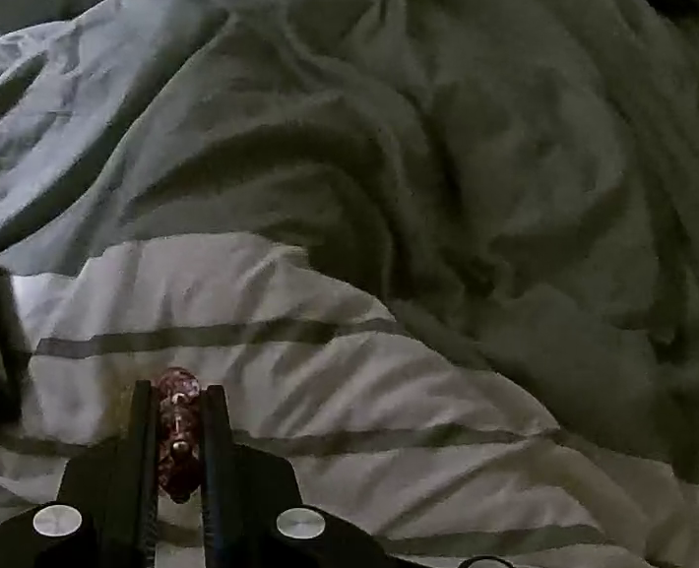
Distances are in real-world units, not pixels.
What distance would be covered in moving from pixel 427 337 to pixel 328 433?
0.08 metres

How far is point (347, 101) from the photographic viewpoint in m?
0.34

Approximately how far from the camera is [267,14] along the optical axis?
1.371 feet

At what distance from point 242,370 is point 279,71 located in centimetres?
22.9

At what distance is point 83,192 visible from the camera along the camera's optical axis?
1.153ft

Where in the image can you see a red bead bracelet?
(180, 415)

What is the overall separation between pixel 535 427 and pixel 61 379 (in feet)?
0.72

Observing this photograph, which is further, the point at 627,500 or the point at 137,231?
the point at 137,231

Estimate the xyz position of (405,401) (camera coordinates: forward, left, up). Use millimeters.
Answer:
(231, -22, -44)

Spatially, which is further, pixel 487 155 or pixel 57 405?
pixel 487 155

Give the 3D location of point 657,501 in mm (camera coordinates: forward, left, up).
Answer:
(234, -142, -93)

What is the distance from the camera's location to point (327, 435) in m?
0.24

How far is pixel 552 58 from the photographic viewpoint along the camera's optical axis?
15.06 inches

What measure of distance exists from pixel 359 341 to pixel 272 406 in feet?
0.15

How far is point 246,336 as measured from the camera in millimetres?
253

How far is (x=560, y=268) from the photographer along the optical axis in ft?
1.05

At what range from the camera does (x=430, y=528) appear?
0.21m

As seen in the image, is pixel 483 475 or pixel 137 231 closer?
pixel 483 475
